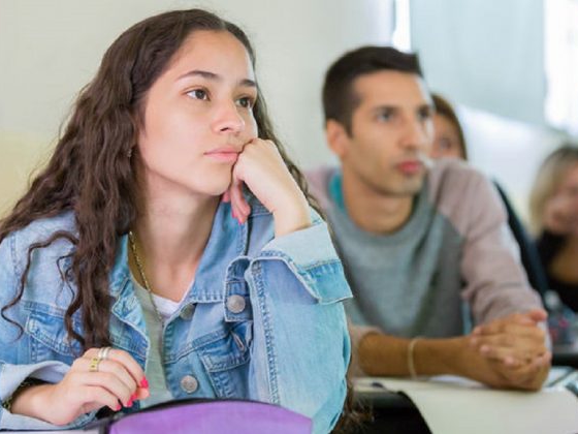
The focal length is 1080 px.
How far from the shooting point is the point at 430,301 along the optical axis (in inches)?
106

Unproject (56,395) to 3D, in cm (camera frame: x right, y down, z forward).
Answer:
(-30, 23, 140)

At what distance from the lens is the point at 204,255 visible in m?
1.70

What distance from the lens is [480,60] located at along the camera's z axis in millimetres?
4339

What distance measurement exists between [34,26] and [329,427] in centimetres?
92

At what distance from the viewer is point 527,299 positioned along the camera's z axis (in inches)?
99.4

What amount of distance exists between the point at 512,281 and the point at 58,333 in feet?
4.36

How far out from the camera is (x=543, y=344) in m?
2.16

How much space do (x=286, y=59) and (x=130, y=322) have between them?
1.44 meters

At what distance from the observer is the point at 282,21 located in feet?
9.27

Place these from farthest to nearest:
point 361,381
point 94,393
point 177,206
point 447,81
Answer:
point 447,81
point 361,381
point 177,206
point 94,393

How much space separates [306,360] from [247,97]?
0.45 meters

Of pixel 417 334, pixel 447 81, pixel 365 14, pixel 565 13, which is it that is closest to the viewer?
pixel 417 334

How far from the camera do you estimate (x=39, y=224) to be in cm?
162

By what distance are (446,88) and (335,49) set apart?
97 centimetres

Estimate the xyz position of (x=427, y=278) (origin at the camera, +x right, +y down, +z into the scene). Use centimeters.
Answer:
(34, 15, 268)

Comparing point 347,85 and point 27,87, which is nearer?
point 27,87

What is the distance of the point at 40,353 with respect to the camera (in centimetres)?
157

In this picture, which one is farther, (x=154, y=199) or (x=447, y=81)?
(x=447, y=81)

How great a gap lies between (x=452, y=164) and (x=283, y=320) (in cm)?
136

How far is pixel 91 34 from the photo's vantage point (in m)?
2.09

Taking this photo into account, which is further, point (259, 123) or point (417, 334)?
point (417, 334)

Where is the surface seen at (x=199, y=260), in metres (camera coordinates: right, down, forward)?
(-0.14, 0.07, 1.72)
